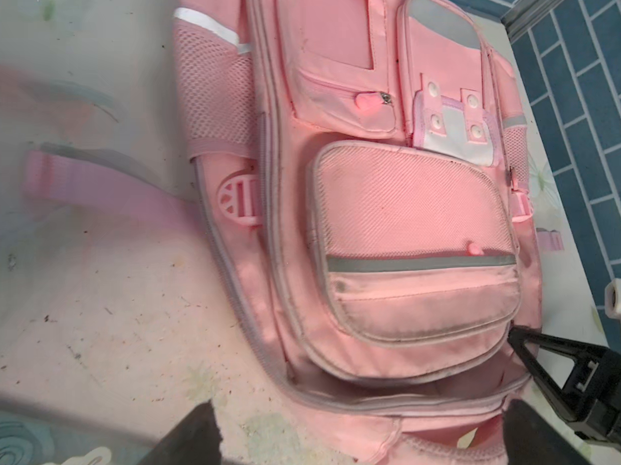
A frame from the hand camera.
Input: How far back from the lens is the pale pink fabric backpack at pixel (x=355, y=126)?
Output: 0.253 m
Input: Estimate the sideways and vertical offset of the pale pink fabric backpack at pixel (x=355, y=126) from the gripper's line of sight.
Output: left by 0.004 m, up by 0.028 m
